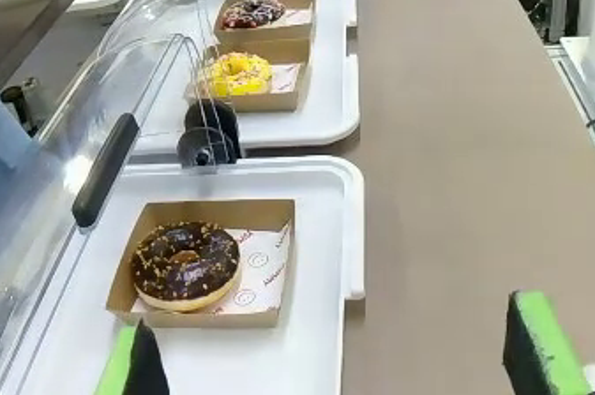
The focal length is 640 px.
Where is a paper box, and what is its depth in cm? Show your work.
Position in the image: (262, 224)
Endpoints: (120, 263), (292, 263)
Apparent size = 292 - 120 = 172 px
Real size: about 14.5 cm
Depth = focal length * real size / apparent size = 640 * 14.5 / 172 = 54.0 cm
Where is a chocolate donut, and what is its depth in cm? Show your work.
Position in the image: (188, 263)
Endpoints: (131, 267), (237, 267)
Apparent size = 237 - 131 = 106 px
Real size: about 8.9 cm
Depth = focal length * real size / apparent size = 640 * 8.9 / 106 = 53.7 cm
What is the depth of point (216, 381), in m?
0.447
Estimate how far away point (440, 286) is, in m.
0.503
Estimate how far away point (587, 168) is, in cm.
59.5
